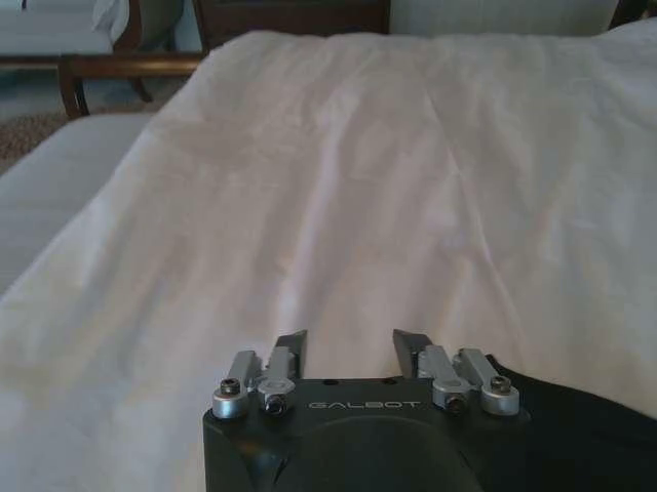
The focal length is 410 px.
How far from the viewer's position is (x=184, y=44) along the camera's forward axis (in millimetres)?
2881

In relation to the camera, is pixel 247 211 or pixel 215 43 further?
pixel 215 43

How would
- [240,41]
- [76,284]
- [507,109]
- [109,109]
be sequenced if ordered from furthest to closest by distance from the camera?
[109,109], [240,41], [507,109], [76,284]

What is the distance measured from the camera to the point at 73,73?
3.817 ft

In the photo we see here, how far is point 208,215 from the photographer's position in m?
0.472

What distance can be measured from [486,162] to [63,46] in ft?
8.566

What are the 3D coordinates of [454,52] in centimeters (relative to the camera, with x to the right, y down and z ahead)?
(29.4, -47.2, 95.1)

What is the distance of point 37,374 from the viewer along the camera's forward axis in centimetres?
30.3

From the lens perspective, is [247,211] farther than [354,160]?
No

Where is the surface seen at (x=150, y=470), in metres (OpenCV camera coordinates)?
(-0.121, 0.148, 0.271)

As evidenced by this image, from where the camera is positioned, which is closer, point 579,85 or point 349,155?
point 349,155

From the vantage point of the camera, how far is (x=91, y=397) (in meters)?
0.302

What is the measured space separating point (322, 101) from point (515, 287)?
0.514 metres

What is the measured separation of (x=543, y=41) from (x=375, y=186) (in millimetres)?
857

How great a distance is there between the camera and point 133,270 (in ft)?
1.299

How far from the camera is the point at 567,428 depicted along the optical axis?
25.7 cm

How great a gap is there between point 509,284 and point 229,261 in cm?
27.5

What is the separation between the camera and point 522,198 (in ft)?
1.622

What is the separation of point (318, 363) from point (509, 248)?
9.35 inches

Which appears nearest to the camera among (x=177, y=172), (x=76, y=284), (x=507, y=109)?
(x=76, y=284)

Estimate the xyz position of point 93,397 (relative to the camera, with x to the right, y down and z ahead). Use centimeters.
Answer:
(-17.7, 11.0, 30.2)

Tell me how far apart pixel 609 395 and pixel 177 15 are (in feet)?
10.245

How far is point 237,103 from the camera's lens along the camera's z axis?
769mm
